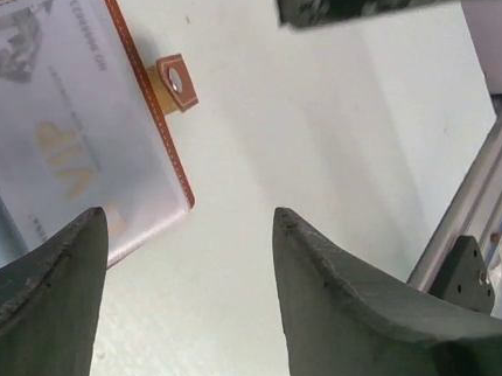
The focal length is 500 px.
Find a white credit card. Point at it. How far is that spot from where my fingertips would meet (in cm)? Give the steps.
Where the fingertips would meet: pixel (188, 218), depth ≈ 14.9 cm
White credit card: pixel (28, 57), depth ≈ 16.2 cm
Forward = object depth - fingertip depth = 16.2 - 14.9 = 1.3 cm
Right of the fingertips ≈ -5.2 cm
Down from the fingertips ≈ -5.0 cm
Total distance = √(forward² + right² + down²) = √(1.3² + (-5.2)² + (-5.0)²) = 7.3 cm
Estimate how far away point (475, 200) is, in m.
0.421
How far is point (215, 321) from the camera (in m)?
0.226
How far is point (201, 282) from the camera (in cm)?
22.3
